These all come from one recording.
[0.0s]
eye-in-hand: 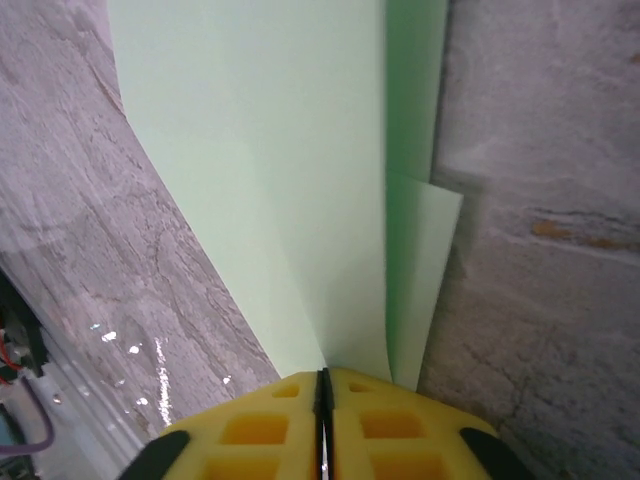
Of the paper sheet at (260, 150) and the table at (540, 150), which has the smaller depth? table
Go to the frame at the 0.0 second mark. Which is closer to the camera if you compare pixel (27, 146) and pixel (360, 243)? pixel (360, 243)
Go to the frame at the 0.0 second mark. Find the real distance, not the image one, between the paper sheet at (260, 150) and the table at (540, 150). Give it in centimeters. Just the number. 5.5
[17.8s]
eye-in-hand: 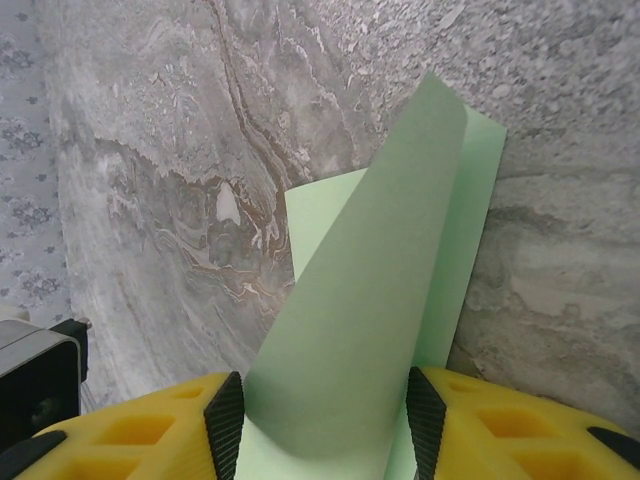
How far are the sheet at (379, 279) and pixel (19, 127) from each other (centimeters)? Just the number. 70.3
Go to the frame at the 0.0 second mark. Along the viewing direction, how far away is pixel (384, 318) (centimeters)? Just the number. 7.7
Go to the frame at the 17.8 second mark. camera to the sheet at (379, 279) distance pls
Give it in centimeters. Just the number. 7.8
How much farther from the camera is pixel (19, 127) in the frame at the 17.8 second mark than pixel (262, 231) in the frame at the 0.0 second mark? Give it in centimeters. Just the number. 48.4
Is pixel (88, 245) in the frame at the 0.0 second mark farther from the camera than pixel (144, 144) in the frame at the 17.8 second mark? No.
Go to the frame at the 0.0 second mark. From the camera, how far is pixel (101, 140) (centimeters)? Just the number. 13.5
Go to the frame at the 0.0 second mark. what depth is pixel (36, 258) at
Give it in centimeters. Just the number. 24.5
